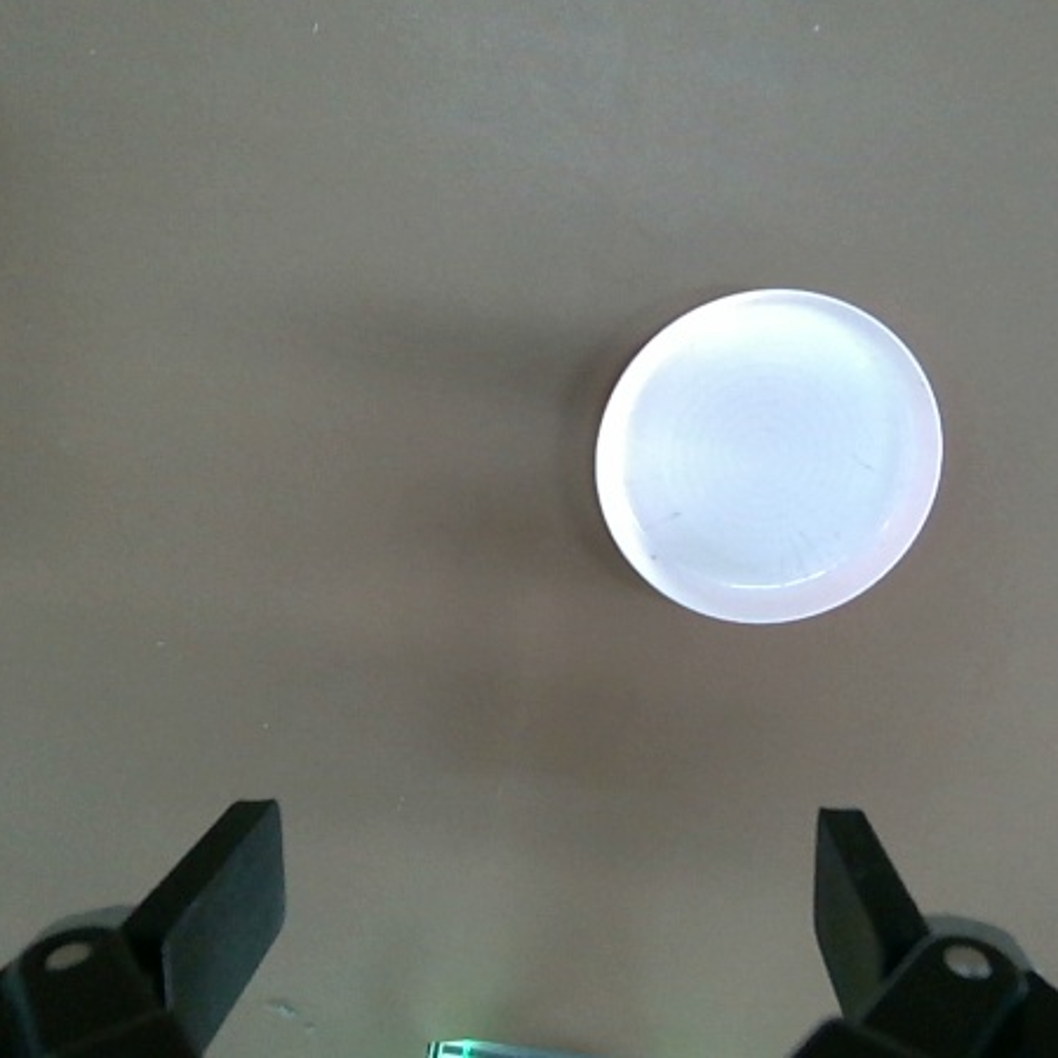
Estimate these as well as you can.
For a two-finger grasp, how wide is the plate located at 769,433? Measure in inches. 7.3
